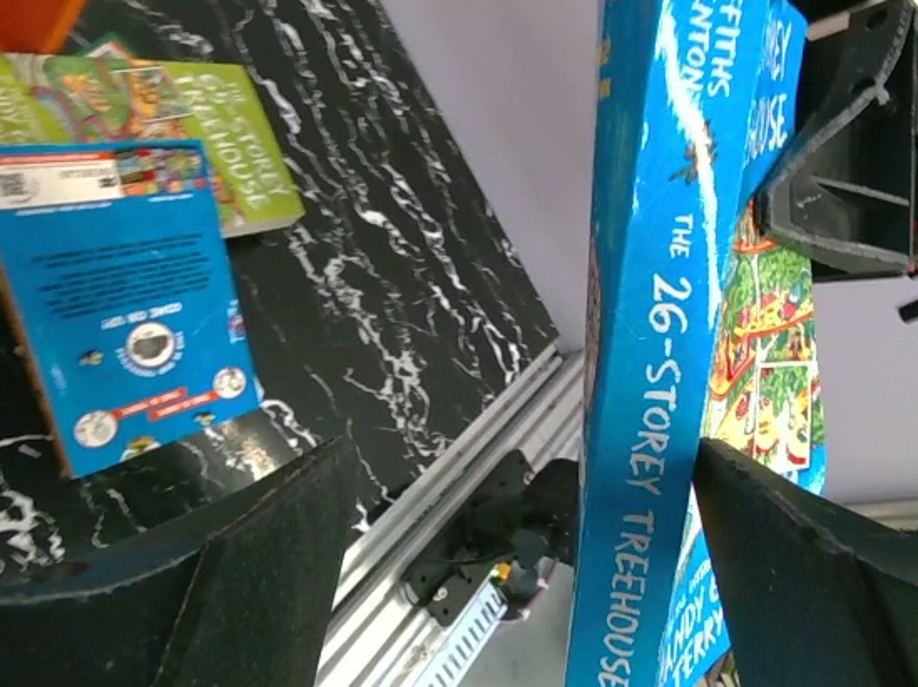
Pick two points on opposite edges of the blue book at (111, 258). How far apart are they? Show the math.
Actual size ≈ 19.4 cm
Opposite edges: (86, 145), (154, 447)
Apparent size = √((154 - 86)² + (447 - 145)²) = 310 px
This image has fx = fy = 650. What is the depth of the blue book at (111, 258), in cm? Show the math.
Depth = focal length · actual size / apparent size = 650 · 19.4 / 310 = 40.7 cm
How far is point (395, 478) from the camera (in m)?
0.606
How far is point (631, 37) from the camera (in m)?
0.124
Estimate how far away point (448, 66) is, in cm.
75.6
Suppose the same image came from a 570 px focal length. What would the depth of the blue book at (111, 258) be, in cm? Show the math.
Depth = focal length · actual size / apparent size = 570 · 19.4 / 310 = 35.7 cm
